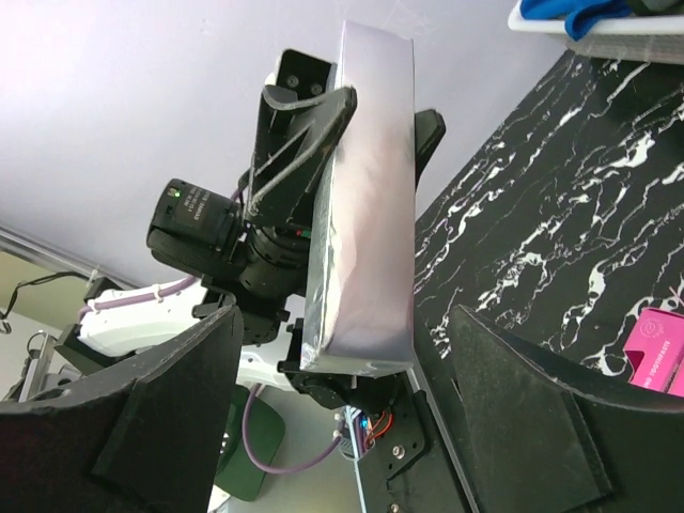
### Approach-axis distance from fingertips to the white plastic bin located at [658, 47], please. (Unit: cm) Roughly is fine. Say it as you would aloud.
thirty-three centimetres

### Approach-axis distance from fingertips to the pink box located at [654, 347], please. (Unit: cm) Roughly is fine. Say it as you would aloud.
five centimetres

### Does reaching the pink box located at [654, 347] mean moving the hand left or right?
right

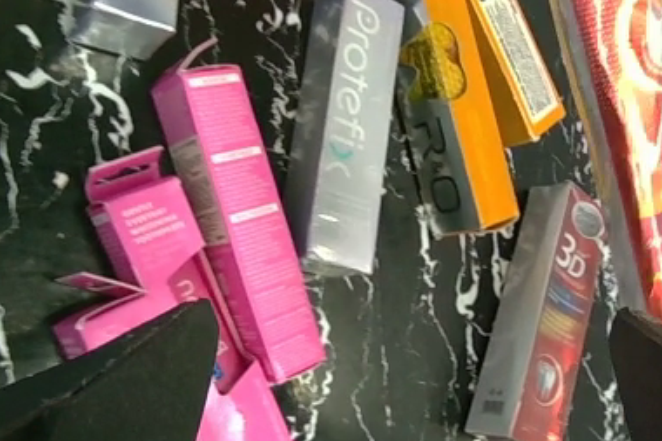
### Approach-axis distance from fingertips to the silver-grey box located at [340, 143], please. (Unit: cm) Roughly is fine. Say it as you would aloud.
twenty centimetres

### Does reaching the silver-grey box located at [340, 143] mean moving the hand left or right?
left

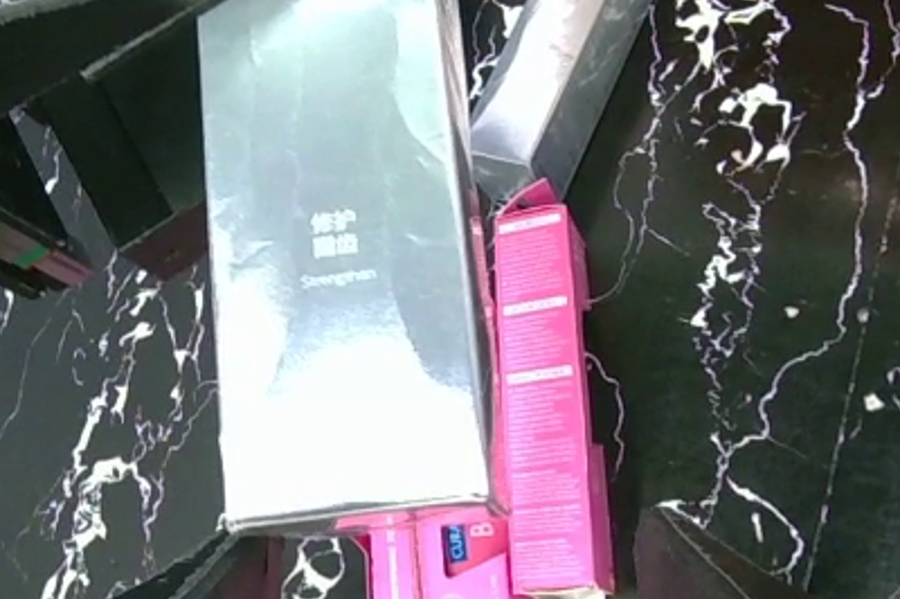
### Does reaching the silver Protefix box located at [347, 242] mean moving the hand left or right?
left

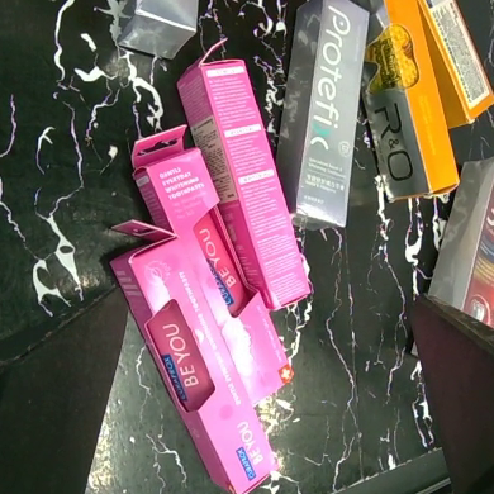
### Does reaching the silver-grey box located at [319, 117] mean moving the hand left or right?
right

